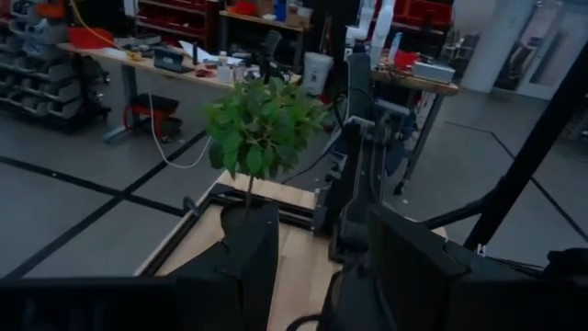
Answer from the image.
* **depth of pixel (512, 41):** 511.1 centimetres
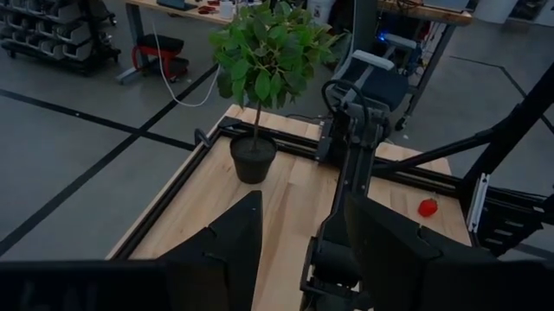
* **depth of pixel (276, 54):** 45.8 centimetres
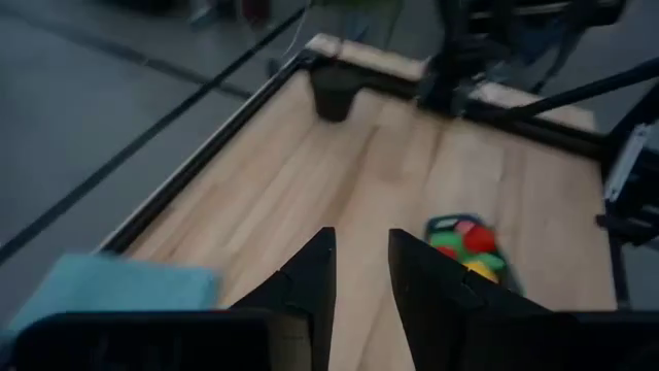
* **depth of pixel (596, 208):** 64.1 centimetres
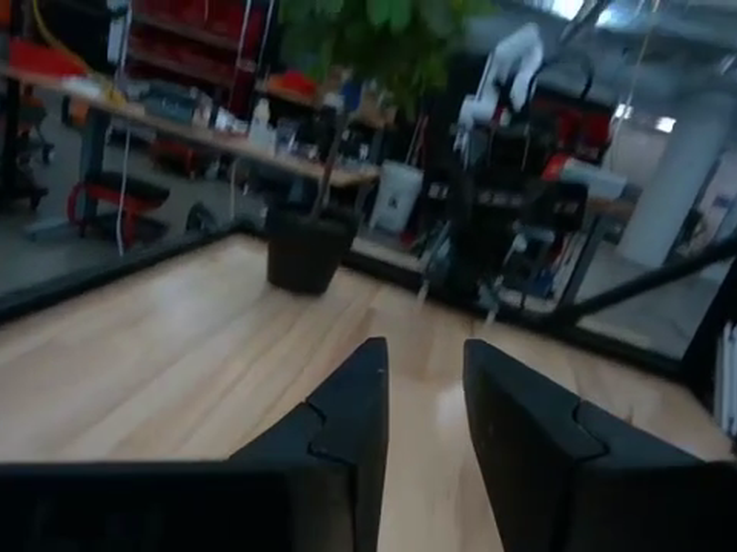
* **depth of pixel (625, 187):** 242.2 centimetres
